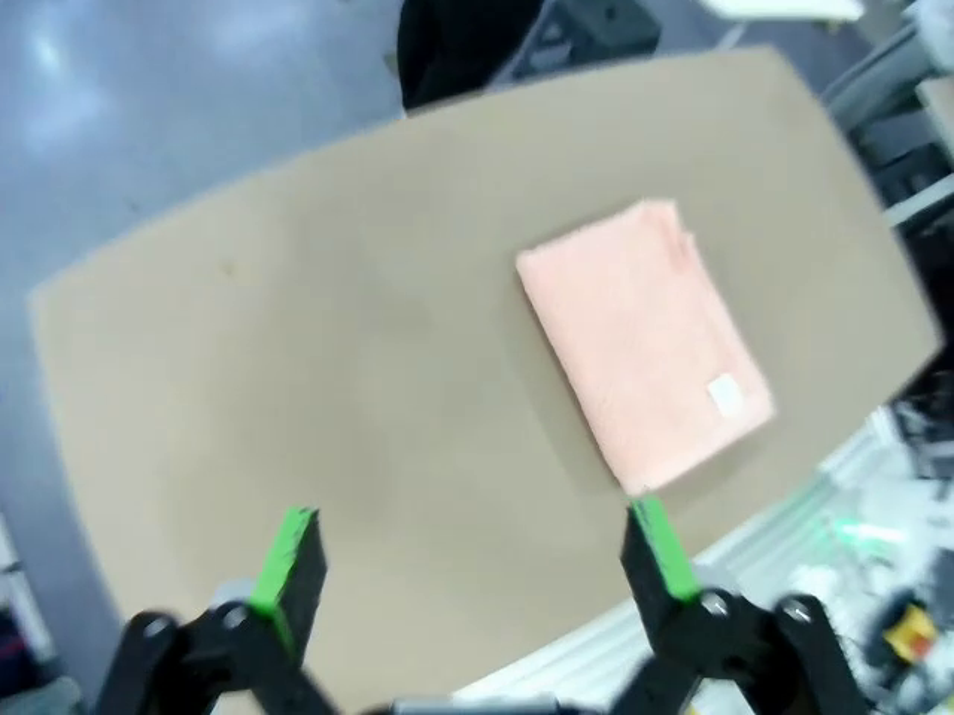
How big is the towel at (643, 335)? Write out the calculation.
Actual span ≈ 26.1 cm
Edge pixels: (588, 226), (705, 459)
Span in the image = √((705 − 588)² + (459 − 226)²) = 261 px
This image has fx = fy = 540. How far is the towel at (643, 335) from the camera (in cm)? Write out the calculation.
Depth = focal length × actual span ÷ span in the image = 540 × 26.1 ÷ 261 = 54.0 cm
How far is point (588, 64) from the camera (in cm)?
133.7
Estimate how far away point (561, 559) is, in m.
0.515
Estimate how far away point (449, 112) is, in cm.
60.5
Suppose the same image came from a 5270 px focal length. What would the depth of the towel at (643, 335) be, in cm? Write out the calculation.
Depth = focal length × actual span ÷ span in the image = 5270 × 26.1 ÷ 261 = 527.0 cm
